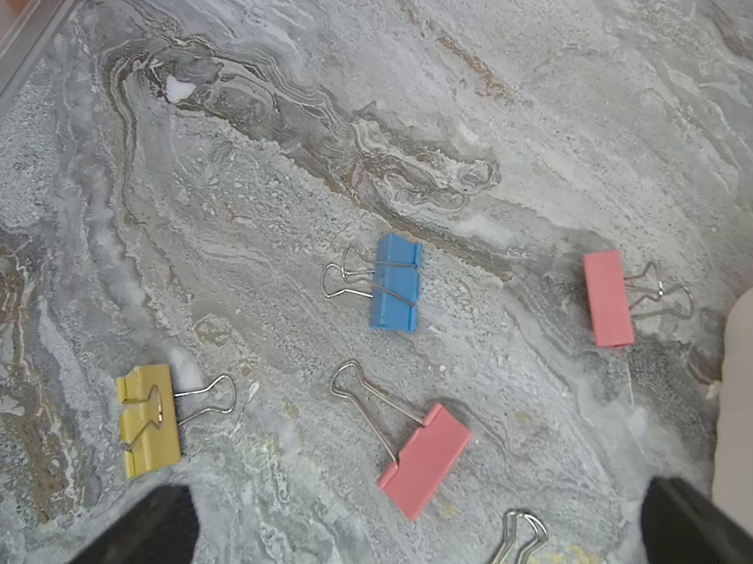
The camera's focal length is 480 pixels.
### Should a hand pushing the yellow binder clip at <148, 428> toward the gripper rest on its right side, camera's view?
No.

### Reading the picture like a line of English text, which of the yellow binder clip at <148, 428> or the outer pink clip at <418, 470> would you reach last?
The outer pink clip.

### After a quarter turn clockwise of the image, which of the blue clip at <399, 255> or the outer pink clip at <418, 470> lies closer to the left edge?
The outer pink clip.

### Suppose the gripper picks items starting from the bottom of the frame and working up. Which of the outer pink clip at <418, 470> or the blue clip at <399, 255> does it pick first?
The outer pink clip.

